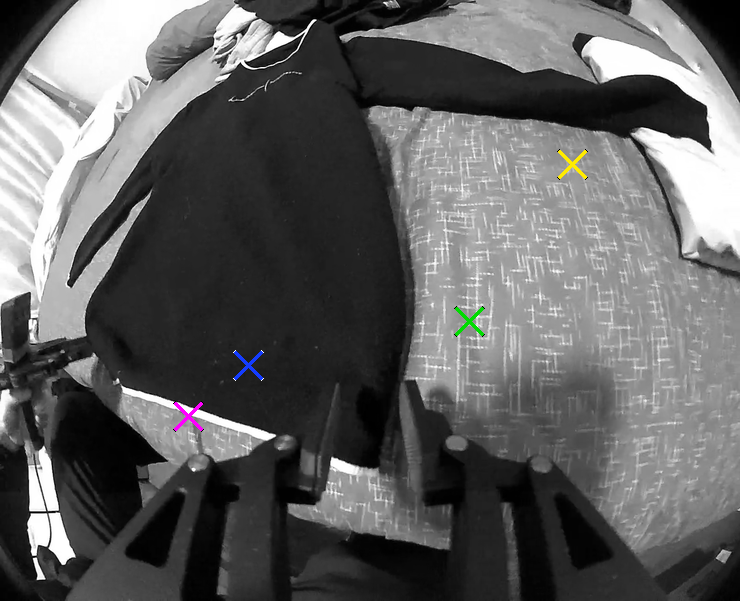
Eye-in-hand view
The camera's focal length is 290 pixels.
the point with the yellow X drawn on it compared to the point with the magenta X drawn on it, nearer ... point with the yellow X drawn on it
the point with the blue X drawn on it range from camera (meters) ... 0.182
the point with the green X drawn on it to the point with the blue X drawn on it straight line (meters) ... 0.147
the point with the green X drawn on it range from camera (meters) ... 0.161
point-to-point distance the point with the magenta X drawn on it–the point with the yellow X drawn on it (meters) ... 0.399
